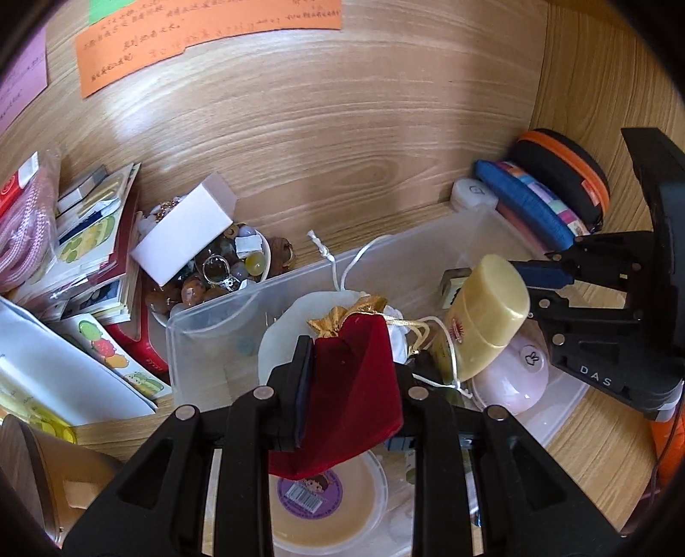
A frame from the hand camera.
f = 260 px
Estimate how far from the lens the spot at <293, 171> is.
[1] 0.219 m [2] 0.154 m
1
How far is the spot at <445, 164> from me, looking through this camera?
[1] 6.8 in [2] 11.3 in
2
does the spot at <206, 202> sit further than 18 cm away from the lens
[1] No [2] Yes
1
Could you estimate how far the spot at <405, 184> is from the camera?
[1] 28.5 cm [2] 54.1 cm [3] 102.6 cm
1
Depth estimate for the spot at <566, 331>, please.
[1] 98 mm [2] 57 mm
1
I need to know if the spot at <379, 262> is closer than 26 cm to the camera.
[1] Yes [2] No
1
